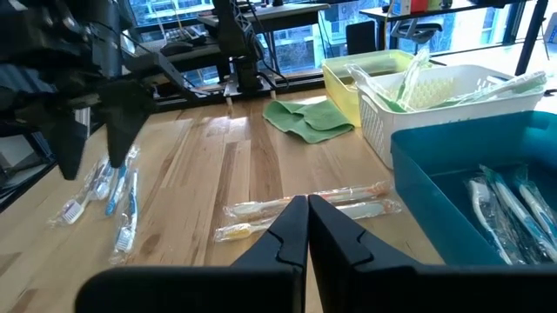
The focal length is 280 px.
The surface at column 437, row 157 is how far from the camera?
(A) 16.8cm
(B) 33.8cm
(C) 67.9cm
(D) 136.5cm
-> B
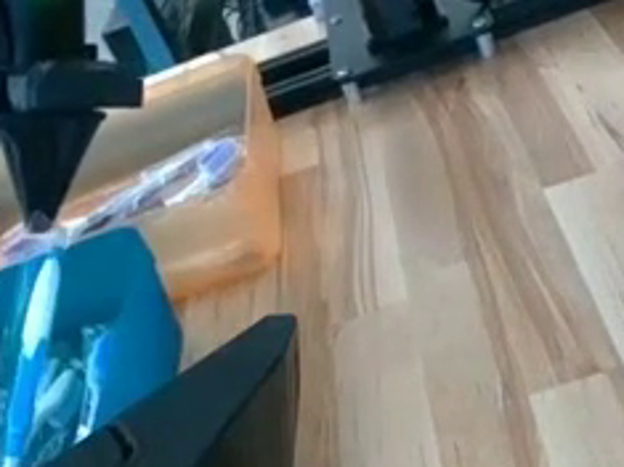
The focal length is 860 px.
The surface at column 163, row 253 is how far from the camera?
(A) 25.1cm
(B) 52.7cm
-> B
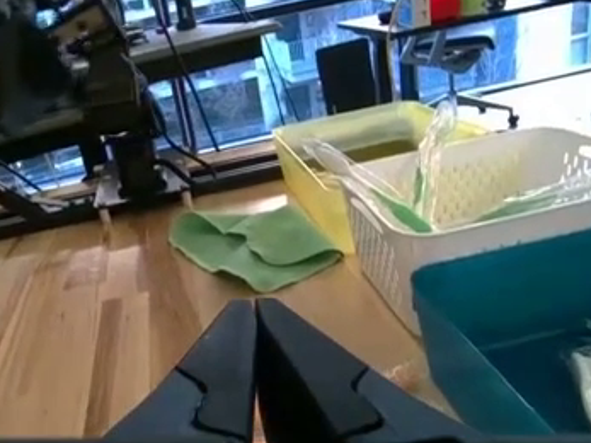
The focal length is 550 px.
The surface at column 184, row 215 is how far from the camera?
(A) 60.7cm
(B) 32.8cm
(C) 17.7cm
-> A
